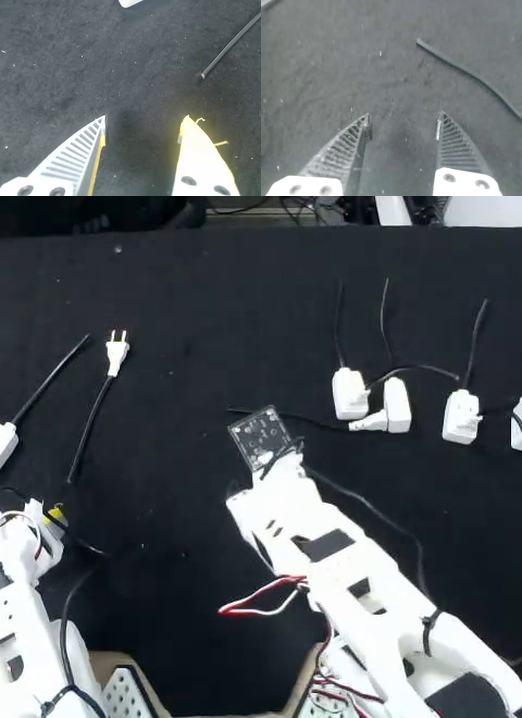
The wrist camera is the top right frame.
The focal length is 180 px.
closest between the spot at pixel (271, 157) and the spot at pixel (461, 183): the spot at pixel (461, 183)
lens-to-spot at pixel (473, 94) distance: 0.162 m
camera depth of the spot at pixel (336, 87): 0.162 m
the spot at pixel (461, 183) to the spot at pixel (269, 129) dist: 0.147 m
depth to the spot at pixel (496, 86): 0.164 m
